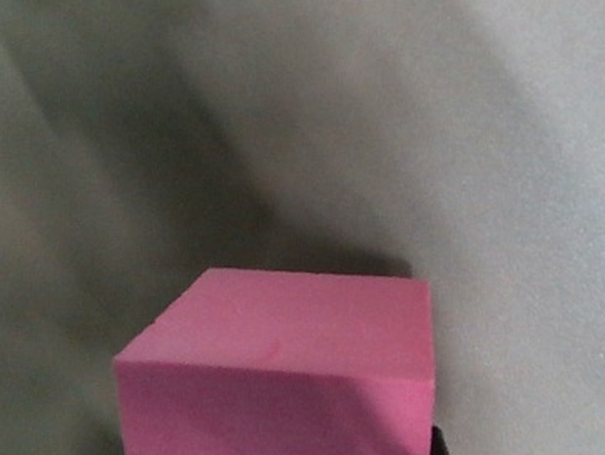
How far are the red block at pixel 278,444 and point 604,241 from each other? Approximately 10.4 cm
Distance of the red block at pixel 278,444 from the lens? Approximately 11.5 cm
From where the camera sits, does point 7,141 lie nearer than point 604,241? No
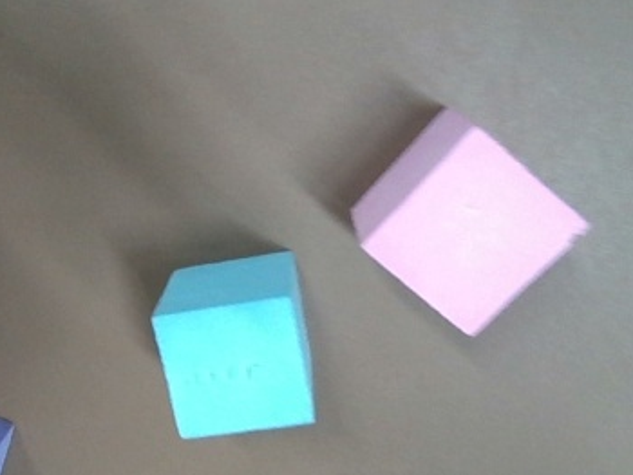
How far are point 91,409 and point 84,138 from each other? Approximately 14.3 cm
Distance of point 552,423 from the lens? Approximately 36.1 cm
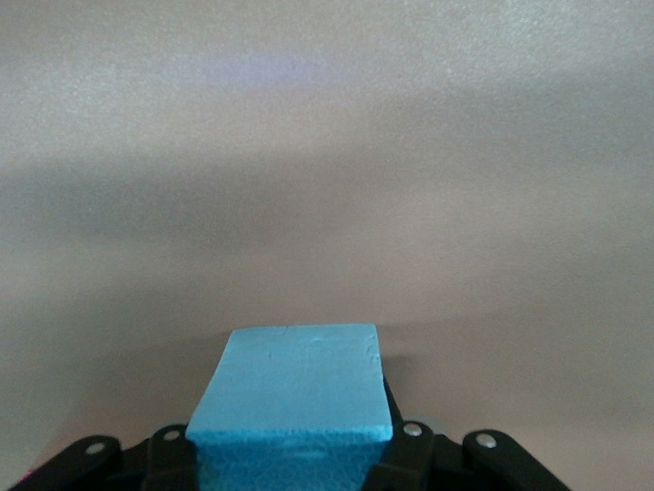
How far are point 500,72 and point 255,177 from each other? Approximately 8.9 cm
Distance of the light blue block at pixel 291,395 from the lens? Approximately 12.3 cm
